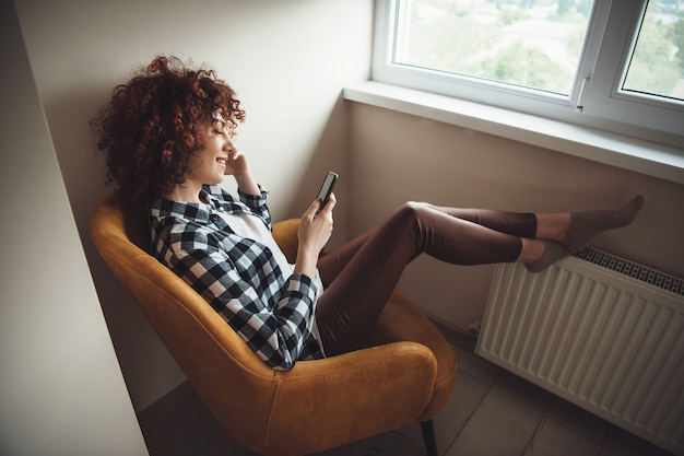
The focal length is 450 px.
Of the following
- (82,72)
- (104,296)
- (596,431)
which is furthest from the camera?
(596,431)

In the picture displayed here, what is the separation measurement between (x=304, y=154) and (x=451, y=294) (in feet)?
2.55

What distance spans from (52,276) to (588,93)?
1414mm

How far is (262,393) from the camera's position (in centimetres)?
89

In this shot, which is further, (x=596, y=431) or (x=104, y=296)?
(x=596, y=431)

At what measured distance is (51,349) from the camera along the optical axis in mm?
669

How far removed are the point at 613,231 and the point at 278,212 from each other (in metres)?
1.07

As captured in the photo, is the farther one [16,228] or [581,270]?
[581,270]

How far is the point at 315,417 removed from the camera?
0.97m

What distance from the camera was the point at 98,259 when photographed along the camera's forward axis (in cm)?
116

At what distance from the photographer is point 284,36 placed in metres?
1.39

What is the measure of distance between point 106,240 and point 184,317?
0.24m

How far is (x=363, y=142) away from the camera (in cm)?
178

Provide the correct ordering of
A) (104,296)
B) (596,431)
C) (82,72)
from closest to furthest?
(82,72)
(104,296)
(596,431)

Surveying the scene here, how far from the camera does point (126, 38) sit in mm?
1037

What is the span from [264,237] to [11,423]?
68 cm

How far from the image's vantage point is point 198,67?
1.19 metres

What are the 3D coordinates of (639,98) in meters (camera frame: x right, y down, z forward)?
(0.83, -0.36, 1.25)

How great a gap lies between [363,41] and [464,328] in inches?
46.2

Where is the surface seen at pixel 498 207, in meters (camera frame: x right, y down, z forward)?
(0.52, -0.07, 1.49)

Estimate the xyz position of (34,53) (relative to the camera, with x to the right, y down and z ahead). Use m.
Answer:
(-0.62, -0.35, 0.91)

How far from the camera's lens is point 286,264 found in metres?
1.23

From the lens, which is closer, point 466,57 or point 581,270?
point 581,270
